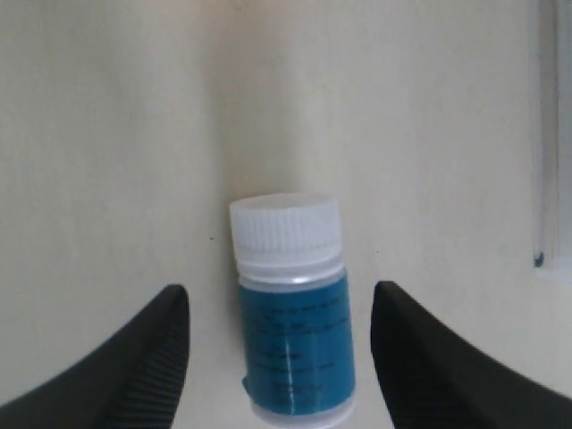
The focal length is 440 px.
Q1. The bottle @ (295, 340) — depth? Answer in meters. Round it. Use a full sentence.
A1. From the lens, the bottle @ (295, 340) is about 0.13m away.

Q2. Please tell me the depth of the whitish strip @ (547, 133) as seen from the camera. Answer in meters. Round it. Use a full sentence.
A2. The estimated depth of the whitish strip @ (547, 133) from the camera is 0.25m.

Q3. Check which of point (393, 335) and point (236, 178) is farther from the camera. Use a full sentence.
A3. Measured from the camera, the farther of point (393, 335) and point (236, 178) is point (236, 178).

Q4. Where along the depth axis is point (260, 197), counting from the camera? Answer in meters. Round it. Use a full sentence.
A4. Relative to the camera, point (260, 197) sits at a depth of 0.16m.

